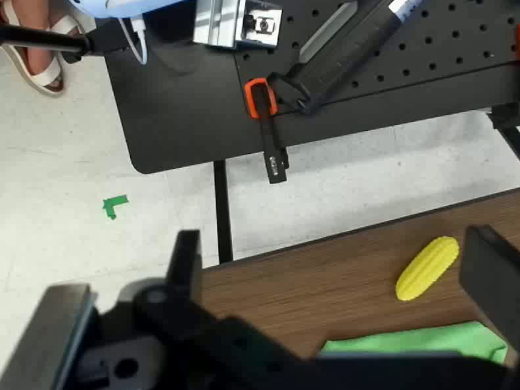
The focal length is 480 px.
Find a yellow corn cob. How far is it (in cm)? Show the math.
Pixel: (428, 268)
Opposite edges: (396, 298), (456, 238)
Size in pixels = √((456 - 396)² + (298 - 238)²) = 85 px
Physical size ≈ 10.2 cm
Depth = focal length · physical size / size in pixels = 480 · 10.2 / 85 = 57.6 cm
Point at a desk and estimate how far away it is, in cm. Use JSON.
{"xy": [330, 307], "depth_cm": 61.7}
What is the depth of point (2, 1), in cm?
115.2
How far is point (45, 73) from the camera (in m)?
1.237
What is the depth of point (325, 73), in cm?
48.3
